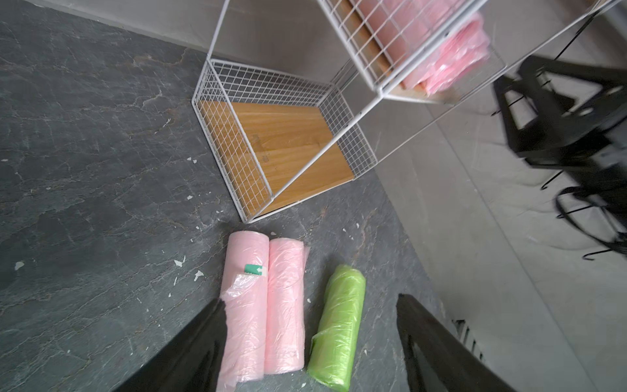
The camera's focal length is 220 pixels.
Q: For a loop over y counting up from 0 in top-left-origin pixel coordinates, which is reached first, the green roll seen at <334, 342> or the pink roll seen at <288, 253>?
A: The pink roll
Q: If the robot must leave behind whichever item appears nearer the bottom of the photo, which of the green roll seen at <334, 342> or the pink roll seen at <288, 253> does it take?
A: The pink roll
